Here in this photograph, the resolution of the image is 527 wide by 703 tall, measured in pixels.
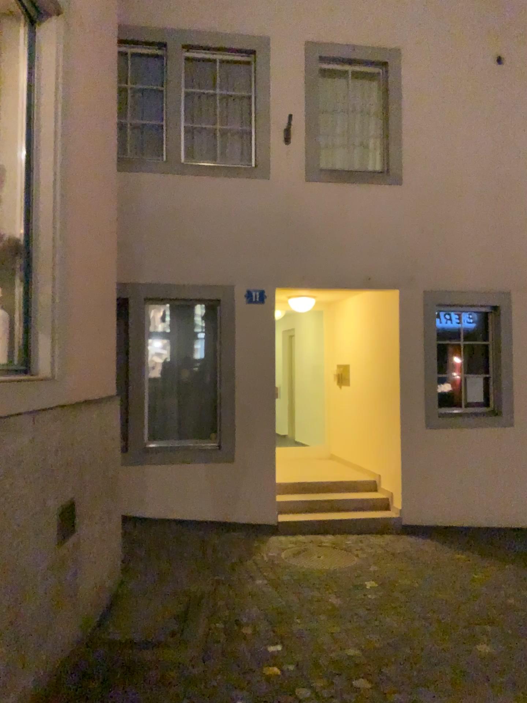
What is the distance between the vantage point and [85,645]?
11.1ft

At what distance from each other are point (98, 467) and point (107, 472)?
0.31m

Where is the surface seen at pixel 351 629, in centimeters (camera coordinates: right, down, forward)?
(56, 178, 366)

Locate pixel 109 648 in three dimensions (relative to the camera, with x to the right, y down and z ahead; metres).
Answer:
(-0.87, 1.74, 3.36)

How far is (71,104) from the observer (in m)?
3.61

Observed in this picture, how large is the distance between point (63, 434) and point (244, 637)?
1.64 m

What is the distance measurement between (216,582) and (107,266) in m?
2.52

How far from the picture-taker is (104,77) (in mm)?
4121

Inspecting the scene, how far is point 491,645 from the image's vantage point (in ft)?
11.5

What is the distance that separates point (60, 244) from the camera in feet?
10.5

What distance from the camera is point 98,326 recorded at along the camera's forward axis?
161 inches

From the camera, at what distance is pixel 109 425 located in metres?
4.41

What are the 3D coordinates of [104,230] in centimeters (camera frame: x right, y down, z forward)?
(-115, -82, 428)

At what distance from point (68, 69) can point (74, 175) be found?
604 millimetres

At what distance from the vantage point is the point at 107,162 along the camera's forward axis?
4289mm

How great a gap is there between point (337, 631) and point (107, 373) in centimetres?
234

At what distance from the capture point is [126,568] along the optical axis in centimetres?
464
